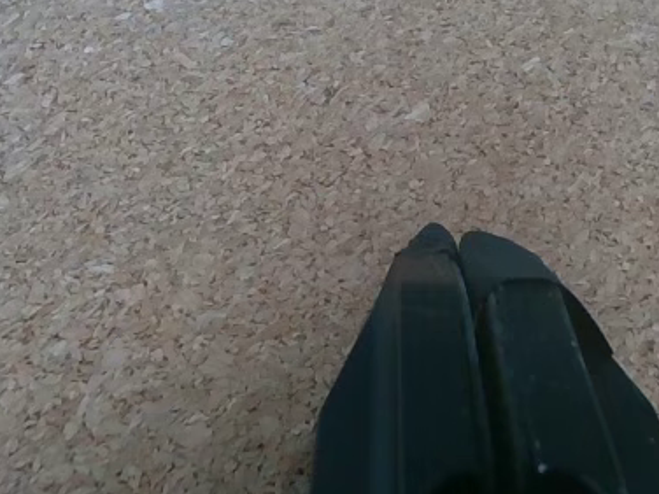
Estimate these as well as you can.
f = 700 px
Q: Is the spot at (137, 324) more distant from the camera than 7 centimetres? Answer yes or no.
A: yes
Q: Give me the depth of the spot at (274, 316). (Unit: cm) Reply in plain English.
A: The camera is separated from the spot at (274, 316) by 10.2 centimetres.
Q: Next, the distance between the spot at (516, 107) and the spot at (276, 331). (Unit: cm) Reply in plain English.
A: As the crow flies, the spot at (516, 107) to the spot at (276, 331) is 5.9 centimetres.
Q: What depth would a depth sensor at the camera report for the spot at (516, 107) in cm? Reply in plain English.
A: The image puts the spot at (516, 107) at a depth of 12.1 centimetres.
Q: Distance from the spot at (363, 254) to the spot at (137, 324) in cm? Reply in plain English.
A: A string stretched from the spot at (137, 324) to the spot at (363, 254) would measure 3.4 centimetres.
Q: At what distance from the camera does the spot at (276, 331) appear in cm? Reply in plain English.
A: The camera sees the spot at (276, 331) at a depth of 10.1 centimetres.
